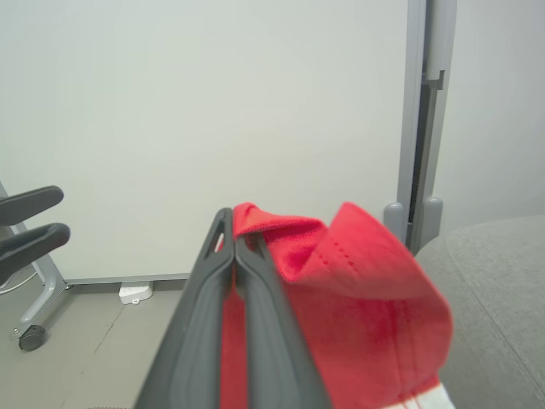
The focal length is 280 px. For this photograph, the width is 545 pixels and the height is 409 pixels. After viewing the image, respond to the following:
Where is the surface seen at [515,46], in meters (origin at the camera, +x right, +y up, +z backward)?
(0.420, 0.273, -0.504)

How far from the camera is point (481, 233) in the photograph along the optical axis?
1.208ft

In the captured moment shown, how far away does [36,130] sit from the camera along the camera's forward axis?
1.845 ft

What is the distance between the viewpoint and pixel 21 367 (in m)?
0.609

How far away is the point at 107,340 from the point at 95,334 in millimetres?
49

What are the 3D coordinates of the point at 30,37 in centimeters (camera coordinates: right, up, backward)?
(-47.6, 33.4, -47.5)

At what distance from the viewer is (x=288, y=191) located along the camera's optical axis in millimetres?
634

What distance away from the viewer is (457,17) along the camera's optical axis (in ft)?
1.592

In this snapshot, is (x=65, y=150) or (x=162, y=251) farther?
(x=162, y=251)

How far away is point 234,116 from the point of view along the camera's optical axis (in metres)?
0.554

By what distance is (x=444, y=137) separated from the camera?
586mm

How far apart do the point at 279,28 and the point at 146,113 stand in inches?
12.09

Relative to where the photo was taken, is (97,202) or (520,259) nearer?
(520,259)

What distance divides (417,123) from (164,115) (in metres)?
0.506

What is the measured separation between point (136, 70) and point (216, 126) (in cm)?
18.9

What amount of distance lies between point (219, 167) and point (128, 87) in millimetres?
245

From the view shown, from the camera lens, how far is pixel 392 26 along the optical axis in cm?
48.7

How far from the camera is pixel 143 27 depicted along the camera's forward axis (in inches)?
18.76

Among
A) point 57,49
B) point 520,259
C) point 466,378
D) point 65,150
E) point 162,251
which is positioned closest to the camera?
point 466,378

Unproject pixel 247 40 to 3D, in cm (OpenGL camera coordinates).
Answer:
(-4.4, 29.5, -49.2)

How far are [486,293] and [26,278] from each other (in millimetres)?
1319

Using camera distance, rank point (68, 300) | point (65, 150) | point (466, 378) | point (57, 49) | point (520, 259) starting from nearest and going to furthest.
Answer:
point (466, 378), point (520, 259), point (57, 49), point (65, 150), point (68, 300)

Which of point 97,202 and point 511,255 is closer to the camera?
point 511,255
